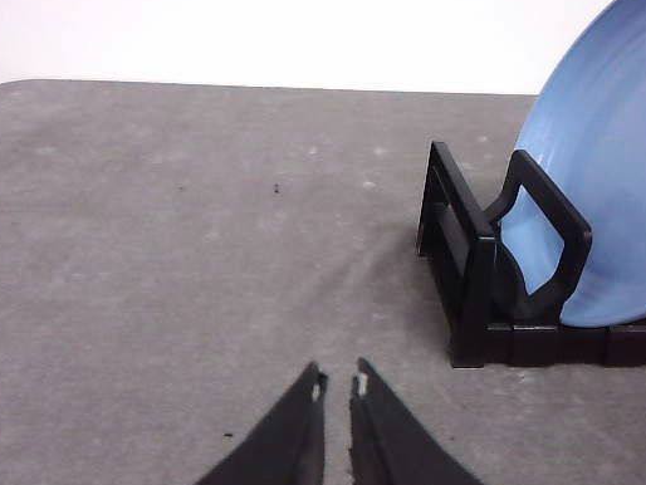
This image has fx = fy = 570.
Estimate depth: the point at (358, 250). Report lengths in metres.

It's about 0.395 metres away.

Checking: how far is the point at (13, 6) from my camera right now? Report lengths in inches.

I'd estimate 27.2 inches.

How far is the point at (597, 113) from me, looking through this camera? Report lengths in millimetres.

359 millimetres from the camera.

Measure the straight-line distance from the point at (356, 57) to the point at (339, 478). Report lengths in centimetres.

~58.0 centimetres

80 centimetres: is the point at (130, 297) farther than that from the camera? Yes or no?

no

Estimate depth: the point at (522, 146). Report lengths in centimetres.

I'd say 39.1 centimetres.

